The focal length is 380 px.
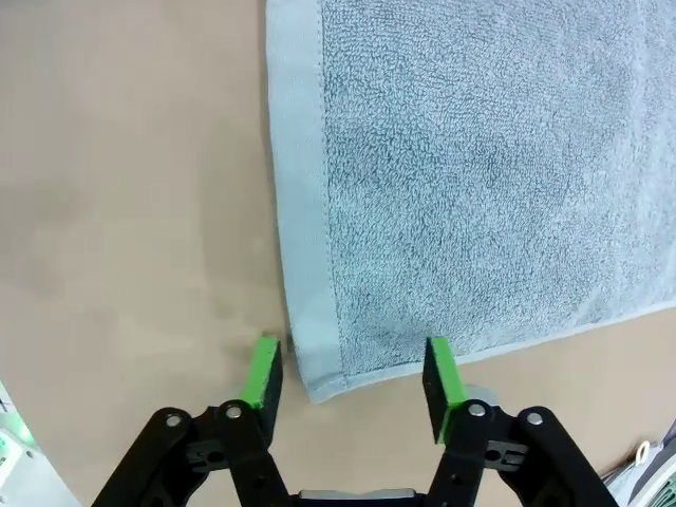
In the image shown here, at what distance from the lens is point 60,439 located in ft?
0.513

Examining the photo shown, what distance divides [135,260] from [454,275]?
0.127 metres

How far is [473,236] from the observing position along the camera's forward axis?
0.148 metres

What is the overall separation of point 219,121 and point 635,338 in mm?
274

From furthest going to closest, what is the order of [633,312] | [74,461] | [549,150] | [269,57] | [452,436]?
[633,312] → [74,461] → [549,150] → [269,57] → [452,436]

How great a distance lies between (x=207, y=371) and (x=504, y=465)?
0.121 meters

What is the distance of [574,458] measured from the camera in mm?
75

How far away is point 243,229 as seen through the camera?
132 mm

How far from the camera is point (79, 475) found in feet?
0.554

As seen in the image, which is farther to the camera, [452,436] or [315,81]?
[315,81]

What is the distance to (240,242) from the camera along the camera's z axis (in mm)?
134

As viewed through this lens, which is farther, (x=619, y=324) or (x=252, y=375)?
(x=619, y=324)

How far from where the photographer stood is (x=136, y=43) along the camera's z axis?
0.330ft

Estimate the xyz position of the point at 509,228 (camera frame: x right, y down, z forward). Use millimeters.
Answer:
(71, -14, 150)

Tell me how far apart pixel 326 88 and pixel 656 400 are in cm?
38.1

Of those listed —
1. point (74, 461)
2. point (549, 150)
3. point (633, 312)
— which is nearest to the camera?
point (549, 150)

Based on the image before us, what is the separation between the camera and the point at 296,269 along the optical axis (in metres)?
0.141

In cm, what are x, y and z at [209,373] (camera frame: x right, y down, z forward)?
(-5.6, 4.8, 15.3)

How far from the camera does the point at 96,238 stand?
0.123 m

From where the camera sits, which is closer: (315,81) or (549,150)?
(315,81)

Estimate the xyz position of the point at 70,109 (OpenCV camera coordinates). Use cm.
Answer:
(-9.6, -5.4, 10.4)

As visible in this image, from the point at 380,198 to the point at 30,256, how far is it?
0.144 m
